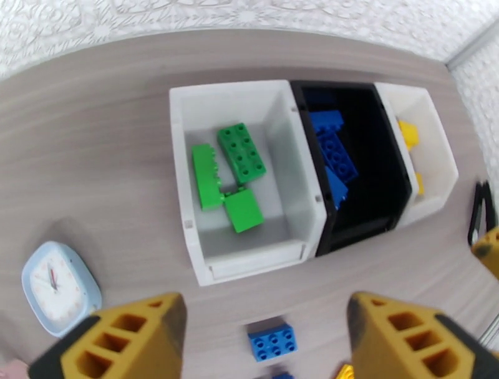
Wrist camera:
(1) Would moving the loose blue brick at (272, 341) a bit to the left, as the camera sees it, bring it sideways closer to the small rounded white-blue clock at (58, 286)?
Solution: Yes.
(2) If tape were laid horizontally from the left edge of the picture, which would it reach only using more tape, the small rounded white-blue clock at (58, 286) or the loose blue brick at (272, 341)?
Solution: The loose blue brick.
